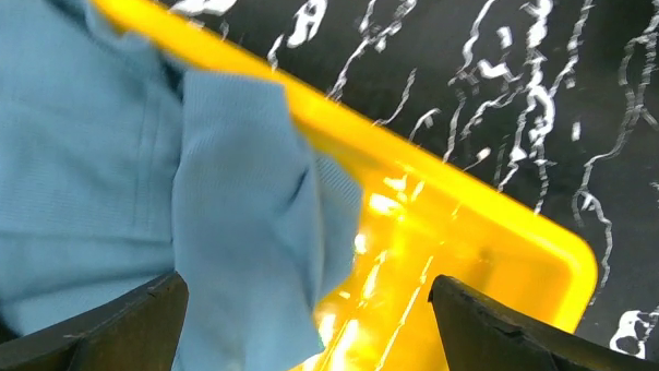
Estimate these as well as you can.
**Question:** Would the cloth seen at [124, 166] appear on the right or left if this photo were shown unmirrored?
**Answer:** Left

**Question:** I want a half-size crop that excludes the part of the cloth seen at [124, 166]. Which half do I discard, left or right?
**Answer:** Left

